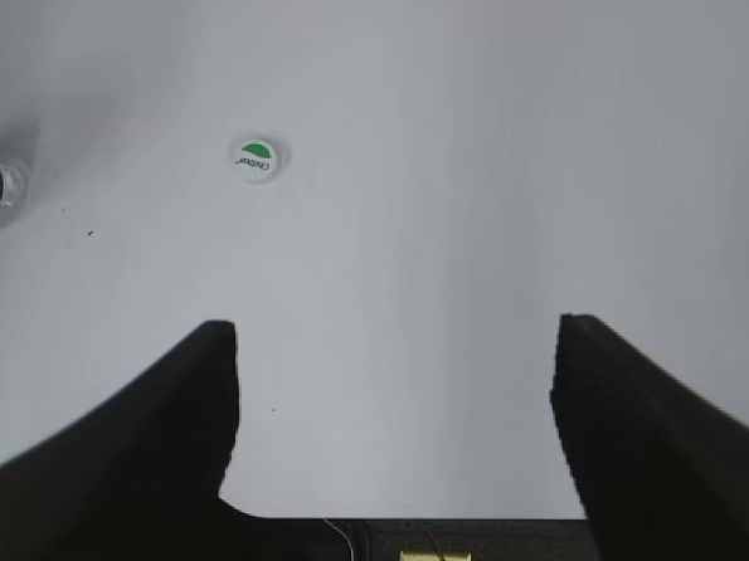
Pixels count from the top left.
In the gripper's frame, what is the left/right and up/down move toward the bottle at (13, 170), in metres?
left by 0.267 m, down by 0.066 m
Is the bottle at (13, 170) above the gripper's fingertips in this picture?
yes
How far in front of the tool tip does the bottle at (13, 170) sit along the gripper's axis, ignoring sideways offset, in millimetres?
~327 mm
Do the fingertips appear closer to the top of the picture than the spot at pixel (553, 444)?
yes
